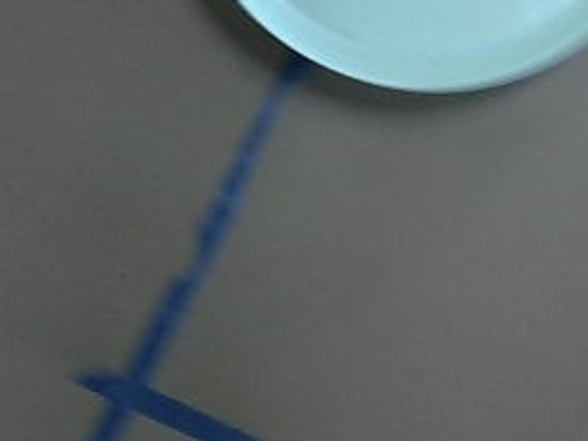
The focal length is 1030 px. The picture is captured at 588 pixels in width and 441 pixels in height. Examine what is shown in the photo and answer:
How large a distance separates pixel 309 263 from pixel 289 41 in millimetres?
84

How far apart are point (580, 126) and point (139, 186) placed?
17.0 centimetres

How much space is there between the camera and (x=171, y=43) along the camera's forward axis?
1.285 feet

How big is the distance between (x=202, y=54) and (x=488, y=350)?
15.6cm

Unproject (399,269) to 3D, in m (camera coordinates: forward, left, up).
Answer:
(0.394, -0.040, -0.018)

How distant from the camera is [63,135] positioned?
15.45 inches

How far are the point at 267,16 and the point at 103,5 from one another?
6.4 cm

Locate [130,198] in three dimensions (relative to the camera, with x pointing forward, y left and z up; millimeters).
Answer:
(393, 61, 9)

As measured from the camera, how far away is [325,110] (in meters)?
0.393

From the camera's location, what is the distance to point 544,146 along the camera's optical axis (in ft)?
1.290

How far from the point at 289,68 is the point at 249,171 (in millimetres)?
42

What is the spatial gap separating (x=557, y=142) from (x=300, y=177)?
0.100 meters

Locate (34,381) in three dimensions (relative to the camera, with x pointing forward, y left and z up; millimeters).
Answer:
(396, 95, -58)

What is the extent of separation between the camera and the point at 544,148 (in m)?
0.393

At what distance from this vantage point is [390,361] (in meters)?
0.396

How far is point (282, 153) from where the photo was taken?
393 millimetres

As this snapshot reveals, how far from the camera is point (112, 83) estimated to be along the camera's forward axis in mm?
392

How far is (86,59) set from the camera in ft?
1.285
